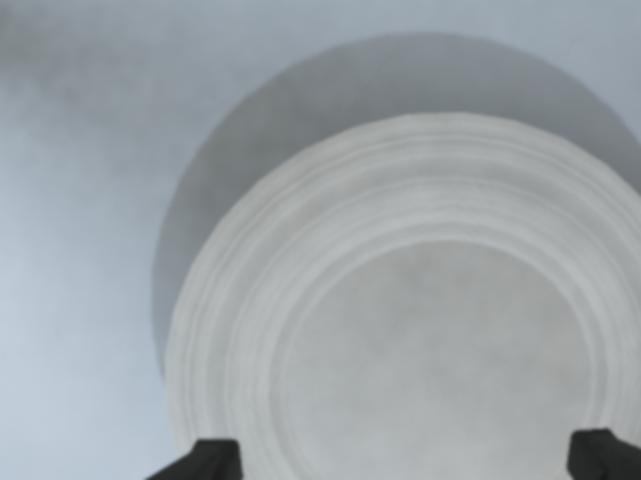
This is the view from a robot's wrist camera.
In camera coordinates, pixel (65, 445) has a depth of 254 mm.
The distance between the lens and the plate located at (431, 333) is 230 mm.
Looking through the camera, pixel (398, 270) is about 228 mm away.
